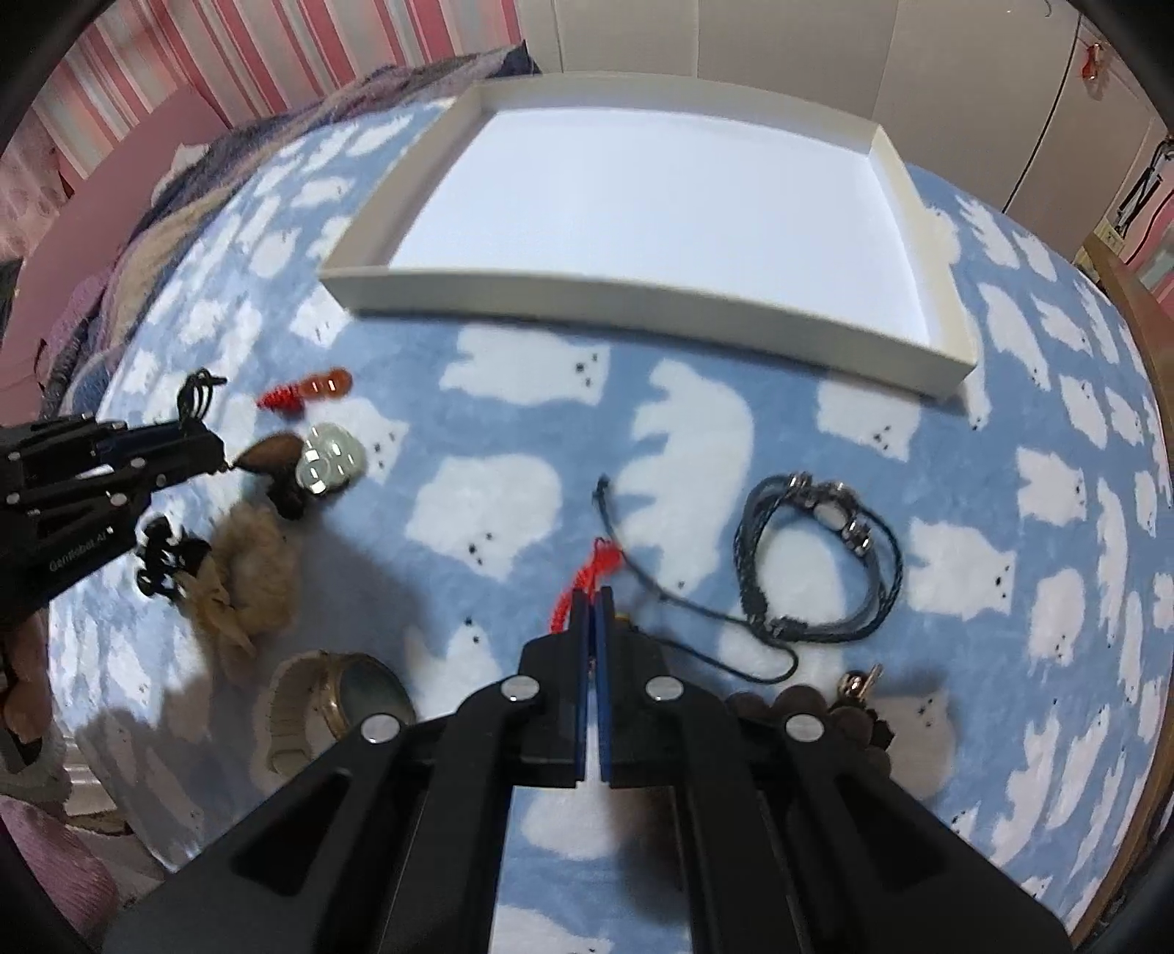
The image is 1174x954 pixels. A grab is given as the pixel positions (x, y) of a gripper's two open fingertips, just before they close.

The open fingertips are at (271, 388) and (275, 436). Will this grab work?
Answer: Yes

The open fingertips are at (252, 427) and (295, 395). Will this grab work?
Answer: No

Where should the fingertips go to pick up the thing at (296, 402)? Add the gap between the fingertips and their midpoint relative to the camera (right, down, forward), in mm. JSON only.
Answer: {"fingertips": [[269, 442], [269, 385]], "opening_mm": 39, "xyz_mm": [-176, -38, 202]}

